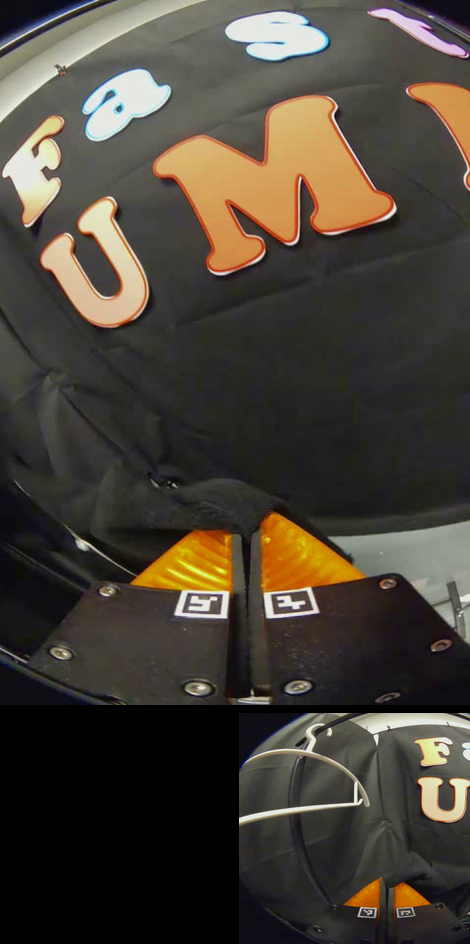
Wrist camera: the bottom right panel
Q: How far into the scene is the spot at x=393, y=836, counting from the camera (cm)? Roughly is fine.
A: I'd estimate 79 centimeters.
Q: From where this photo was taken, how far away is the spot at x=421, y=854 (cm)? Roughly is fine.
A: Estimated at 68 centimeters.
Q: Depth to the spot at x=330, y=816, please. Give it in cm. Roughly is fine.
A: It's roughly 56 centimeters from the lens.
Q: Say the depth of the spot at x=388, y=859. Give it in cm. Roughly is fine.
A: 80 centimeters.
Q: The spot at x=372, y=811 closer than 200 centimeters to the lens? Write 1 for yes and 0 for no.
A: 1
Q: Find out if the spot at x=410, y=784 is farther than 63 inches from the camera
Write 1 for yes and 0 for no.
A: 0
